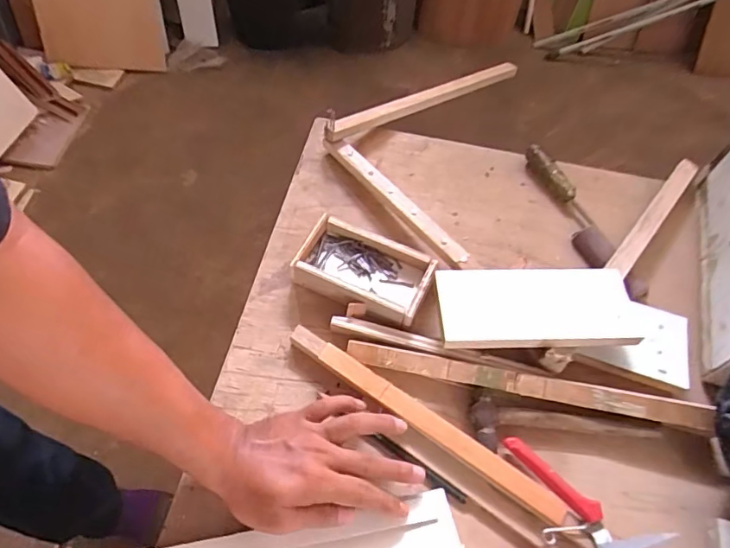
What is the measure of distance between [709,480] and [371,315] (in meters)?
0.358

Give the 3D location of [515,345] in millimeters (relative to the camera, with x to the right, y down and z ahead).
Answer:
(148, 70, 500)

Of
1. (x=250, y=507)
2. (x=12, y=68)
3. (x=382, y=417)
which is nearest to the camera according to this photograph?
(x=250, y=507)

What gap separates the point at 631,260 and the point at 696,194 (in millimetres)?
165

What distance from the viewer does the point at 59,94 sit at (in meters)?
1.547

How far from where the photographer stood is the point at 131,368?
0.378 m

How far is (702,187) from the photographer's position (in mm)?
653

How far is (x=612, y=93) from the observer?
1.693 m

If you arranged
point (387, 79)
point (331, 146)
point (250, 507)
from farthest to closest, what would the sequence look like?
point (387, 79), point (331, 146), point (250, 507)

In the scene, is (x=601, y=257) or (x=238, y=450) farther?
(x=601, y=257)

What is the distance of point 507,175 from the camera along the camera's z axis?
26.53 inches

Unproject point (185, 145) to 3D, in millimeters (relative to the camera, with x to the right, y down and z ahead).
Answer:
(-567, -404, 1605)

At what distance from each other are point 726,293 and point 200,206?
129.9 centimetres

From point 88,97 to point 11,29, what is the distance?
0.289m

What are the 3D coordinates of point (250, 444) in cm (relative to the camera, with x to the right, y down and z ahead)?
(-9.9, 14.7, 43.8)

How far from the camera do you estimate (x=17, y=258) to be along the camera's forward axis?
0.325 m

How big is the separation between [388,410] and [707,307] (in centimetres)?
39.0

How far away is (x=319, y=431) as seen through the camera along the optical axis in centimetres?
45.4

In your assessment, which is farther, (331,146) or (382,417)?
(331,146)

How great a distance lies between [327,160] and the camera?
666 millimetres

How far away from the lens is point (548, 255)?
61.0 centimetres

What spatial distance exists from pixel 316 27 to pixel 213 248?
0.858 meters

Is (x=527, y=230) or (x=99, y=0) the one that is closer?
(x=527, y=230)
